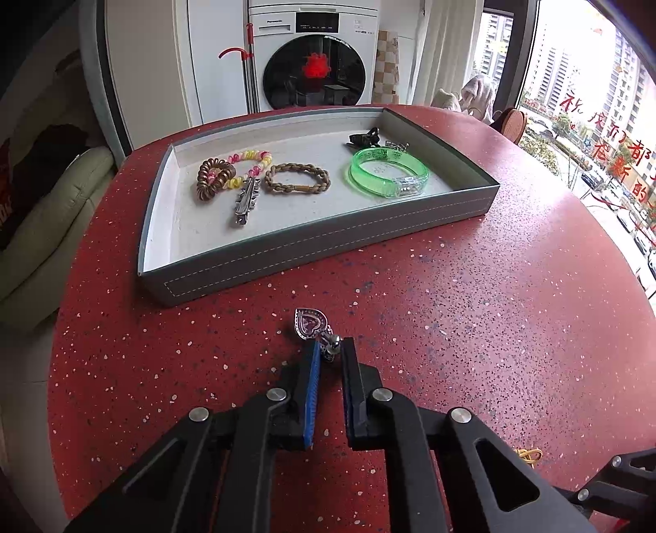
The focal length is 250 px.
Tell me the distance from the viewpoint to point <441, 432>. I need it in centimeters. Number only.
Answer:
6.2
Tell me the distance from the viewpoint to point <220, 83>. I need it in centimeters. Number only.
Answer:
80.3
Tell me the distance from the viewpoint to point <321, 491>. I need it in centimeters. Number only.
Answer:
8.8
Tell me the distance from the viewpoint to point <388, 228>. I need it in centimeters. Number only.
Answer:
16.8
Tell me the distance from the viewpoint to point <293, 496>. I need it in centimeters. Number only.
Answer:
8.6
Tell me the distance from the viewpoint to point <409, 94>. I need it in centimeters. Number only.
Answer:
114.5
From this vantage point, how far off is point <148, 108>? I need it in centimeters. Number only.
Answer:
55.2
